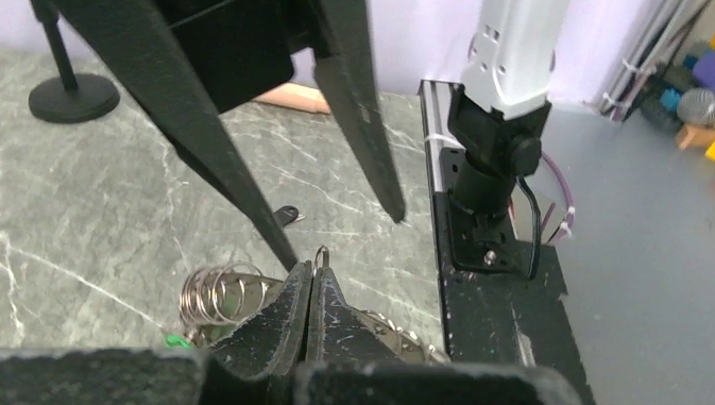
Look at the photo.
<question>depth of the spot at (488, 344)
Measure in cm.</question>
<answer>Estimated at 40.2cm.</answer>
<question>Less than 22cm from the camera: is that where the spot at (39, 332) is? True or false?</question>
<answer>False</answer>
<question>depth check: the spot at (182, 13) beyond the spot at (414, 85)? True or false?</question>
<answer>False</answer>
<question>Which is closer: the spot at (574, 45), the spot at (493, 129)?</question>
<answer>The spot at (493, 129), by the look of it.</answer>
<question>For this image, determine the depth of the spot at (650, 108). Measure in cm.</question>
<answer>73.5cm from the camera.</answer>
<question>Can you estimate how far the spot at (182, 13) is from the spot at (488, 344)? Measure in cm.</question>
<answer>Somewhere around 36.0cm.</answer>
<question>How far are the spot at (574, 45) and the spot at (650, 108) from each other? Measure in cm.</question>
<answer>16.5cm</answer>
